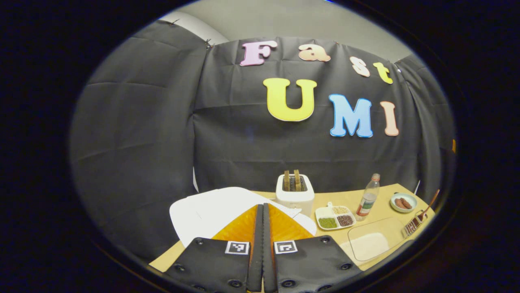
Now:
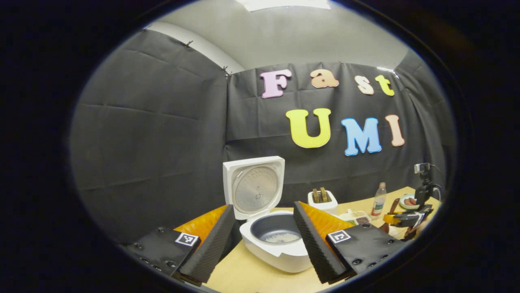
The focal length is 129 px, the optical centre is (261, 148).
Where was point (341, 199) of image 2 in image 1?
[320, 187]
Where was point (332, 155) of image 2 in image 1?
[314, 133]
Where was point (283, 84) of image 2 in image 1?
[266, 54]
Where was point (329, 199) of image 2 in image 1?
[304, 187]
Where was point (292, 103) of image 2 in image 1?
[273, 72]
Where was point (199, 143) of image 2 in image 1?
[163, 113]
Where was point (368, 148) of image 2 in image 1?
[357, 131]
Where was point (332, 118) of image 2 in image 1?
[317, 92]
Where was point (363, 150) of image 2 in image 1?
[351, 133]
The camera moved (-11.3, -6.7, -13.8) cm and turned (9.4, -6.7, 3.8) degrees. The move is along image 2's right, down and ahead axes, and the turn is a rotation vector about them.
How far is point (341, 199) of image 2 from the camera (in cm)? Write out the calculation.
Same point in image 1: (320, 187)
Lens distortion: too large to triangulate
Depth ≈ 81.2 cm
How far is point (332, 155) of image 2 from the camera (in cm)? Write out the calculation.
Same point in image 1: (314, 133)
Lens distortion: too large to triangulate
Depth ≈ 86.1 cm
